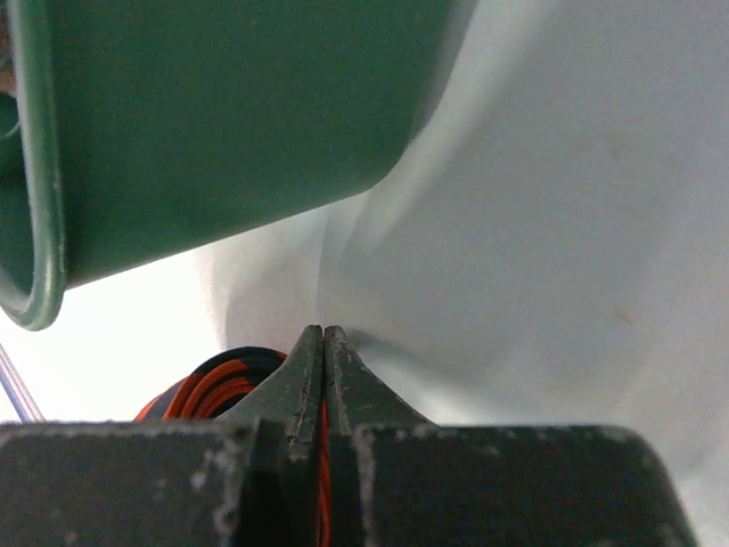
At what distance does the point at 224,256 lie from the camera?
0.182m

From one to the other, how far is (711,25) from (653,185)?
0.025 m

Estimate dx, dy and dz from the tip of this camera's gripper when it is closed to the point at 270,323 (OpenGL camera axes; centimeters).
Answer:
(-2.1, 0.0, -2.4)

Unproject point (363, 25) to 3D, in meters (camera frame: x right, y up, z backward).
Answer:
(0.000, 0.041, -0.082)

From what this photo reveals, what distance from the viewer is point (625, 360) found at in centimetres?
9.9

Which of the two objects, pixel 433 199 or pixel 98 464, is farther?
pixel 433 199

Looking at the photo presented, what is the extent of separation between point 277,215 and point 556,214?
55mm

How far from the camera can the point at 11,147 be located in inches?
3.80

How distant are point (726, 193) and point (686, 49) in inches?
0.93

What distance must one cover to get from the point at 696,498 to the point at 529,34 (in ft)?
0.305

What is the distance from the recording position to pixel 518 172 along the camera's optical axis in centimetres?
10.3

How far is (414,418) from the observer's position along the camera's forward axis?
0.081m

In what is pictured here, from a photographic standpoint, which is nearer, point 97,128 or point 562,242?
point 97,128

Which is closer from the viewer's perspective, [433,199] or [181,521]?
[181,521]

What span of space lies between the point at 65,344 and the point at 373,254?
0.328m

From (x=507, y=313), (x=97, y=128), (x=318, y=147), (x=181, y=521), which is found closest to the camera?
(x=181, y=521)

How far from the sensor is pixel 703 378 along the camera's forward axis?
91mm

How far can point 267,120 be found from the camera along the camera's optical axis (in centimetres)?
7.4

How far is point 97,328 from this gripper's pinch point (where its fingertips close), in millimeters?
220

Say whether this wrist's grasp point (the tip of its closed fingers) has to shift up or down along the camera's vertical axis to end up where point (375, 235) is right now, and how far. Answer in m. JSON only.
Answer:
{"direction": "up", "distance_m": 0.028}

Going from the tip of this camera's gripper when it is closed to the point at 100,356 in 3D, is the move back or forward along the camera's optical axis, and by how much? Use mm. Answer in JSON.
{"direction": "forward", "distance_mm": 160}

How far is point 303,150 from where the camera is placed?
8.5 centimetres

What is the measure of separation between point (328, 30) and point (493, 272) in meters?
0.063

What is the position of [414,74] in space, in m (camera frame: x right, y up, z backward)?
(0.010, 0.041, -0.102)

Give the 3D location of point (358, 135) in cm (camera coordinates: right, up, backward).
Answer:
(-0.1, 2.7, -9.6)

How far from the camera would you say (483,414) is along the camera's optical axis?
12.3cm

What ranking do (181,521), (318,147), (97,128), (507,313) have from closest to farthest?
(181,521) → (97,128) → (318,147) → (507,313)
